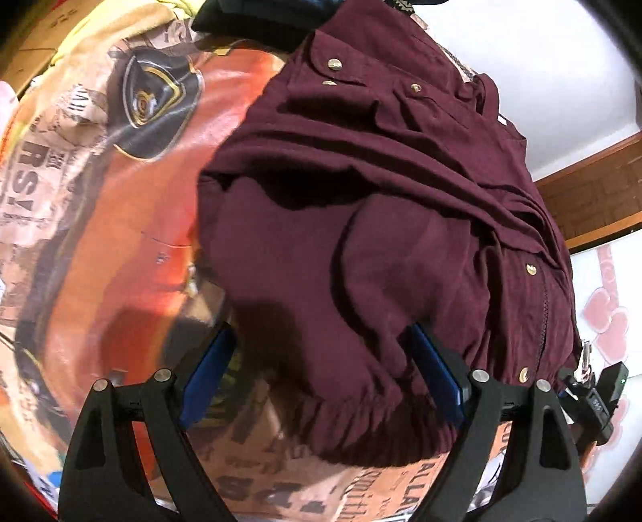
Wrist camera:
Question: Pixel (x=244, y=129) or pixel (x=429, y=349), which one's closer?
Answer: pixel (x=429, y=349)

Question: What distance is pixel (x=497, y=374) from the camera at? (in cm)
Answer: 11.9

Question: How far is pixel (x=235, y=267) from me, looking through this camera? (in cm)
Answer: 10.9

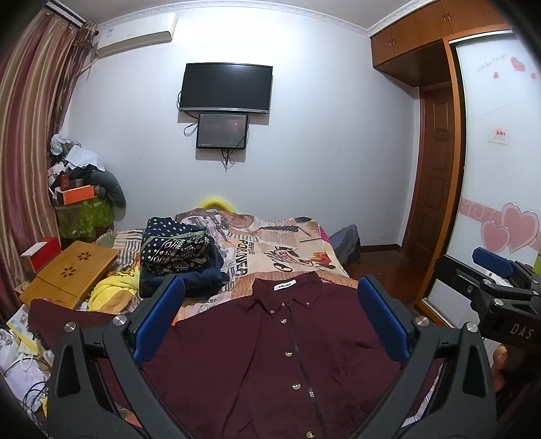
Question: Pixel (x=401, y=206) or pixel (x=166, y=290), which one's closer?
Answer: pixel (x=166, y=290)

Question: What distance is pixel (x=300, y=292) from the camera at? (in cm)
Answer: 51.0

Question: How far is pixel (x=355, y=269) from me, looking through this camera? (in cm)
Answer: 177.1

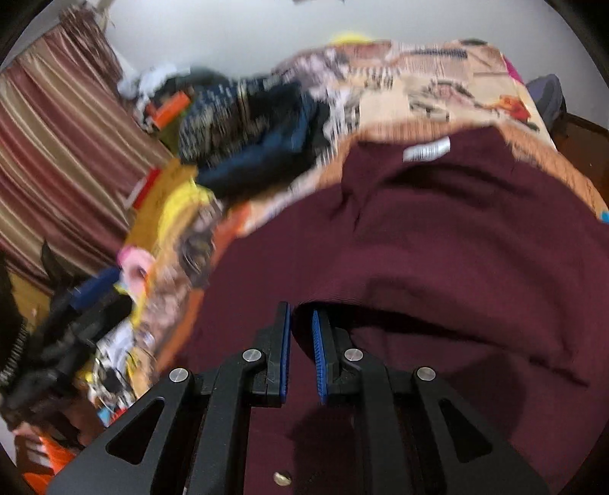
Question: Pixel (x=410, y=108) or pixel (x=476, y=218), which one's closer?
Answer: pixel (x=476, y=218)

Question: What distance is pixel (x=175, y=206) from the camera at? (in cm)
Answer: 49.7

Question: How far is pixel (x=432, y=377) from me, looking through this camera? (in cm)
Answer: 6.1

